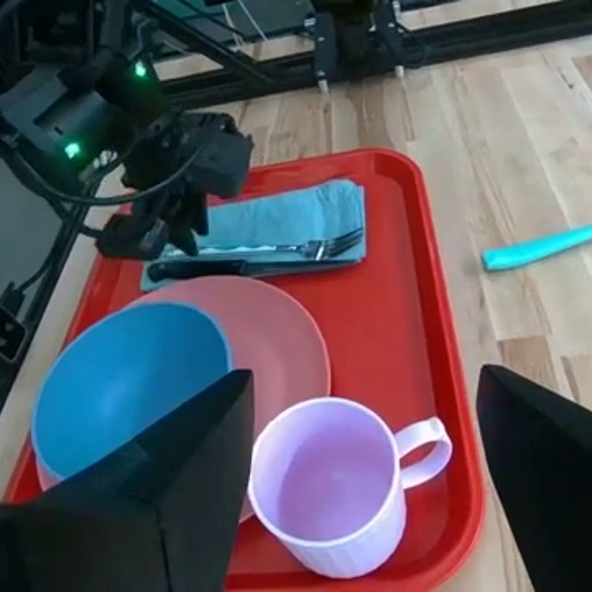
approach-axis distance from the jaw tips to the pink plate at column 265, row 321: 338mm
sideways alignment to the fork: Left by 5mm
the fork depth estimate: 519mm
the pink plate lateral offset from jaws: Left by 55mm
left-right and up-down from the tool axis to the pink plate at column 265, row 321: Left by 55mm, down by 131mm
